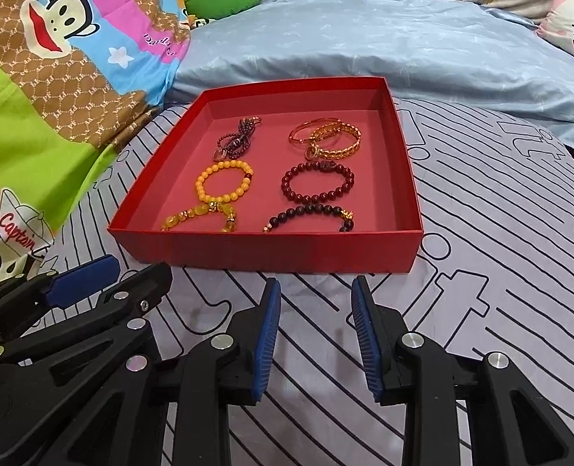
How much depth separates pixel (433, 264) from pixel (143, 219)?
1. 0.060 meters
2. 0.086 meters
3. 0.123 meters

1

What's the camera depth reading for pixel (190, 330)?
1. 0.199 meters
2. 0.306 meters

1

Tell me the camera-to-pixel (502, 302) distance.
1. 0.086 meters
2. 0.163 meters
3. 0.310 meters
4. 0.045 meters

2

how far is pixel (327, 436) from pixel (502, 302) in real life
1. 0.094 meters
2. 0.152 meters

2

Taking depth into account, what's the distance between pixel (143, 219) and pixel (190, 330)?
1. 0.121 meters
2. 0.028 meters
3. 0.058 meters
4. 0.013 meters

1

